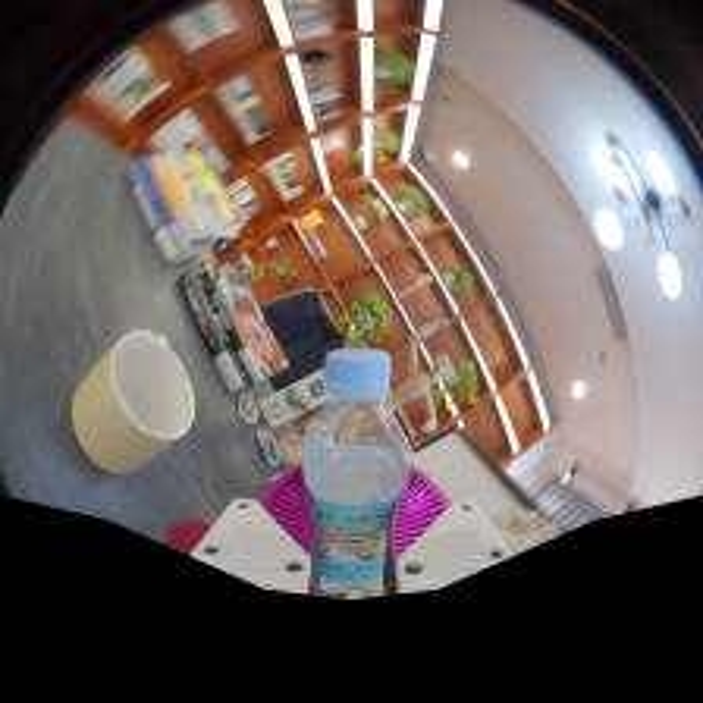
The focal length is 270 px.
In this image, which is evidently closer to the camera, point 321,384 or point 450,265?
point 321,384

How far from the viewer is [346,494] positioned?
0.311ft

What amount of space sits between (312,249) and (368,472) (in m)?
2.590

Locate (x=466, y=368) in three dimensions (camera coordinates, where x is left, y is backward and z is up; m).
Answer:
(-1.013, -2.320, -0.169)

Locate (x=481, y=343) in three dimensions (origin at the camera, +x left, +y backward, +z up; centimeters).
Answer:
(-128.8, -254.3, 6.4)

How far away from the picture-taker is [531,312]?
7.550 ft

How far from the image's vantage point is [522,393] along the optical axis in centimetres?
257.7

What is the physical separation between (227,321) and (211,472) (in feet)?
0.804

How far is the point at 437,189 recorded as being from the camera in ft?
7.732

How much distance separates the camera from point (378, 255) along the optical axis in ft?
8.083

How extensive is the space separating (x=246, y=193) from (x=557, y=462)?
4.578 meters

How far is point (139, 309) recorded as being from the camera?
0.255 meters

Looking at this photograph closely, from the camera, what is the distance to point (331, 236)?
8.122 ft

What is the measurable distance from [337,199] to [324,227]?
0.326 meters

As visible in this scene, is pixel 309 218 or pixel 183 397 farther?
pixel 309 218

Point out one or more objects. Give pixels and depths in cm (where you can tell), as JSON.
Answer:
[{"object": "grey table", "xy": [111, 252]}, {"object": "clear plastic water bottle", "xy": [356, 472]}, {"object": "cream cup", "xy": [133, 400], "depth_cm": 16.2}]

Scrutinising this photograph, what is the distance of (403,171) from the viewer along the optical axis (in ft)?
7.896

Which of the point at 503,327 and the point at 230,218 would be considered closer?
the point at 230,218
